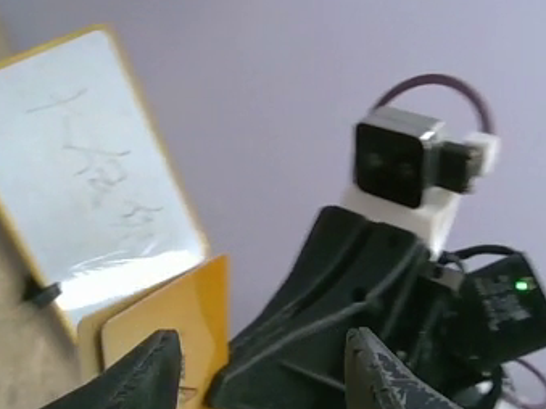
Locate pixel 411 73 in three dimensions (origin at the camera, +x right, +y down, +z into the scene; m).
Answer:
(0.172, -0.162, 0.780)

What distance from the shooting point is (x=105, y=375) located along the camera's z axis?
0.355ft

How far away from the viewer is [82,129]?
64.5cm

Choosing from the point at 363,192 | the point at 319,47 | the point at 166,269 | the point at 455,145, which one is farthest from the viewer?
the point at 319,47

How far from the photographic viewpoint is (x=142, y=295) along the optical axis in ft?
0.596

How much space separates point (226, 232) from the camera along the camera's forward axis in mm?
812

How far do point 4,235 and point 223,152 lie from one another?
0.289 m

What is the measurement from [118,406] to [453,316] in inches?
11.01

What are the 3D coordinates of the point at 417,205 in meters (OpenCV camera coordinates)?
(0.073, 0.001, 0.311)

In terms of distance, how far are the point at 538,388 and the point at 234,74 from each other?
0.605m

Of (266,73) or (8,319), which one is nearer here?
(8,319)

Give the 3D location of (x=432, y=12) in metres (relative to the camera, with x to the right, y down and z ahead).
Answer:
(0.195, -0.234, 0.767)

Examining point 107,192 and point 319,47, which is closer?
point 107,192

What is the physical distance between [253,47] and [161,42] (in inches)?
4.47

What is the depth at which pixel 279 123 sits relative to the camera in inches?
31.13

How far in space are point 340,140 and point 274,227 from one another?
0.458ft

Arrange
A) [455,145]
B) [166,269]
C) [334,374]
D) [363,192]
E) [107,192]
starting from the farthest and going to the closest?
[166,269], [107,192], [363,192], [455,145], [334,374]

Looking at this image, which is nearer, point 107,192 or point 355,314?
point 355,314

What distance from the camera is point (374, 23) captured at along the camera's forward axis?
2.529 feet

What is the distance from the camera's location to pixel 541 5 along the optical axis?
30.04 inches

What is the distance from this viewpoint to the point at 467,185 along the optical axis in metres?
0.306

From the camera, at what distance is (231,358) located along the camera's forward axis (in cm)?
23.2

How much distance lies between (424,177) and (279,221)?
0.513 meters
